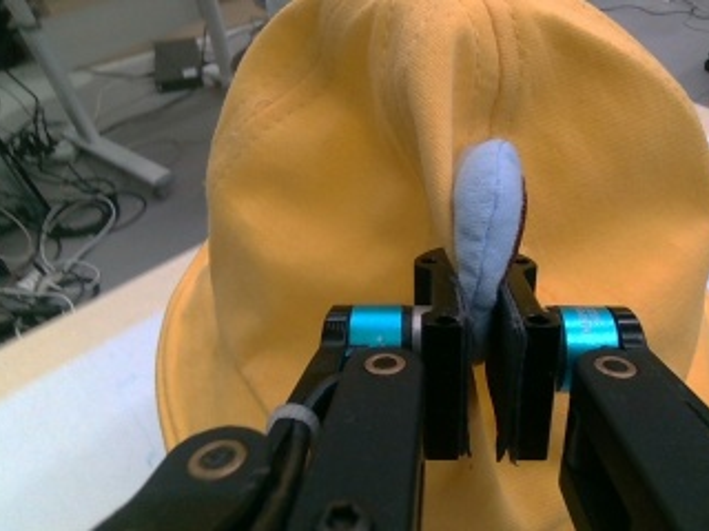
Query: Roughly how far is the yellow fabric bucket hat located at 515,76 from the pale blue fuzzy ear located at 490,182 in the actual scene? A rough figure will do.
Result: around 5 centimetres
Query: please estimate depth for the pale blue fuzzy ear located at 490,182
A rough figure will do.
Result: around 10 centimetres
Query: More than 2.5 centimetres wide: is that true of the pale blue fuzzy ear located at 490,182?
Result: no
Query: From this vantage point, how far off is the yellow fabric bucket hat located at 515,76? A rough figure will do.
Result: around 13 centimetres
